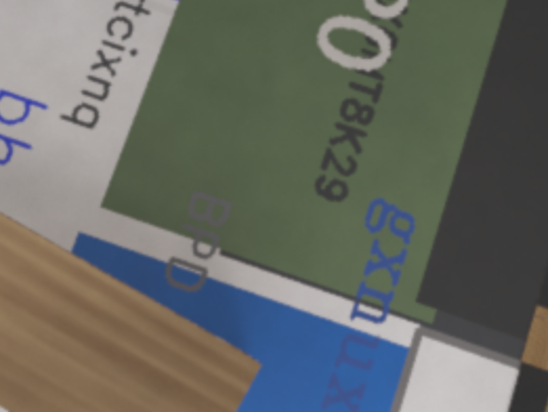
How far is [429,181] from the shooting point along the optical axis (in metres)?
0.235

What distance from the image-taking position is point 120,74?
0.230m

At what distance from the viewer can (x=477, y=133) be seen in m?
0.241

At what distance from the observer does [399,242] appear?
0.230m

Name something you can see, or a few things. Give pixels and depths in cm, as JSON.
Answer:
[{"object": "block", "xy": [43, 335], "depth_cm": 15.2}]

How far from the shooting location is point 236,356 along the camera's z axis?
0.157 m

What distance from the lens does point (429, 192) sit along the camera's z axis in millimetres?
235
